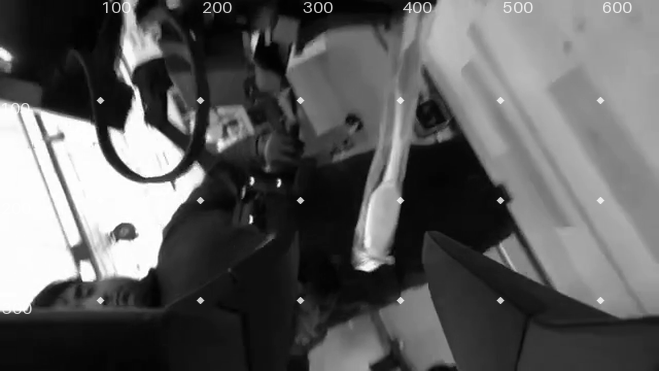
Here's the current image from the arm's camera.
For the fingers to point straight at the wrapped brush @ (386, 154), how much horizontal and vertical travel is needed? 1.7 cm right; 1.4 cm up
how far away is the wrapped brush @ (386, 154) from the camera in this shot About 16.0 cm
